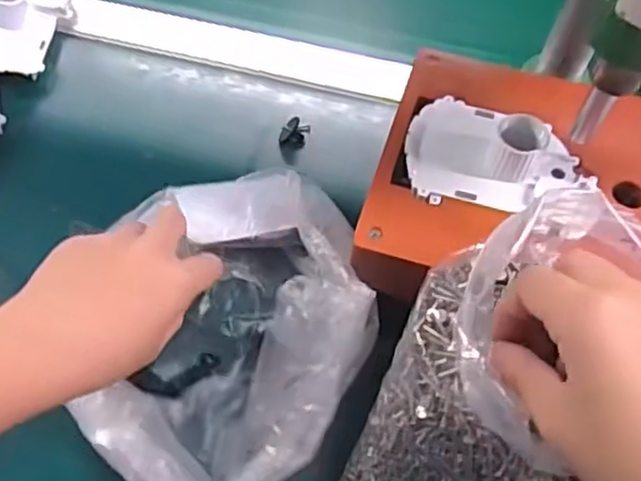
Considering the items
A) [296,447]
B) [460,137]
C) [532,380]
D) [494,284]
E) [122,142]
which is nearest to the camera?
[532,380]

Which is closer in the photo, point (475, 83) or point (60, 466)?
point (60, 466)

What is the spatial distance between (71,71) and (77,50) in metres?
0.02

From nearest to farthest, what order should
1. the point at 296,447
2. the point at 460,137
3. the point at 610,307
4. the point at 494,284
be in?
1. the point at 610,307
2. the point at 494,284
3. the point at 296,447
4. the point at 460,137

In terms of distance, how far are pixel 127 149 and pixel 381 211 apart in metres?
0.21

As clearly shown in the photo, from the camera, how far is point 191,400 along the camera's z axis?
0.36 m

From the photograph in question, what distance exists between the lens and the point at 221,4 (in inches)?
94.10

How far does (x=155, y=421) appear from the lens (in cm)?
34.9

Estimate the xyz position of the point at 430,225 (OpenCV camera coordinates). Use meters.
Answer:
(0.056, -0.008, 0.352)

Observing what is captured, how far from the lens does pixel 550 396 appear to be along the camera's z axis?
0.796 ft

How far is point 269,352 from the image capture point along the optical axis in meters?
0.36

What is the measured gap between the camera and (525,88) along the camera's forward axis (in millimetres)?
402

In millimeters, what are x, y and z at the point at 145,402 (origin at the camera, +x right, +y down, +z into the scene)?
(-92, 85, 354)

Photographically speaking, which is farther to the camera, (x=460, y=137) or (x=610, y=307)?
(x=460, y=137)

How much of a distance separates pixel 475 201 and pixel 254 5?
2.20 m

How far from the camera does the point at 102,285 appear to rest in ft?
0.99

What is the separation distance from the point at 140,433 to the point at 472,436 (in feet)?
0.56

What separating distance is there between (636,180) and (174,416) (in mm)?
274

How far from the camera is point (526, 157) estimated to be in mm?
348

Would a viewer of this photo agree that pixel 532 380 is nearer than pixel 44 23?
Yes

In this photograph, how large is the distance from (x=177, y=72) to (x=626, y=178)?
30.6 centimetres

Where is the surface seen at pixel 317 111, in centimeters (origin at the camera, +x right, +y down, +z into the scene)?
(-0.2, -9.0, 47.7)

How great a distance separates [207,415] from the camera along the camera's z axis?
0.36 m
